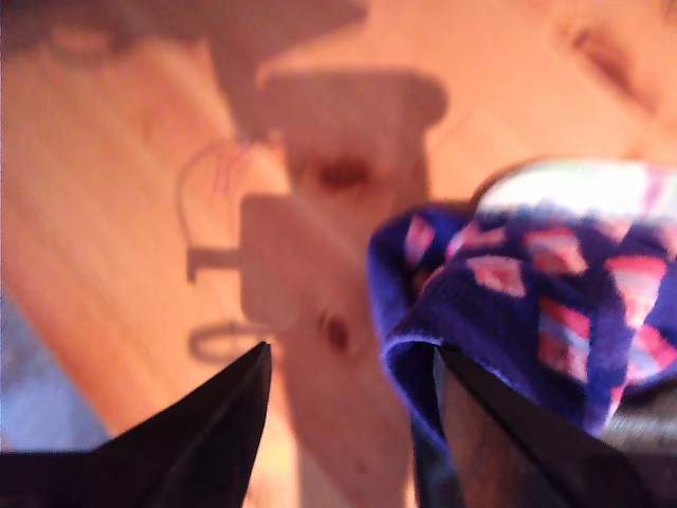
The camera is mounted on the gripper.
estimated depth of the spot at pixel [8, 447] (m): 0.299
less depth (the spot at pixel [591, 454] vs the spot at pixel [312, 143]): spot at pixel [591, 454]
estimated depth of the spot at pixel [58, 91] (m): 0.293
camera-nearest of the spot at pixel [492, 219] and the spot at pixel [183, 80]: spot at pixel [492, 219]
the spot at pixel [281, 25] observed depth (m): 0.262
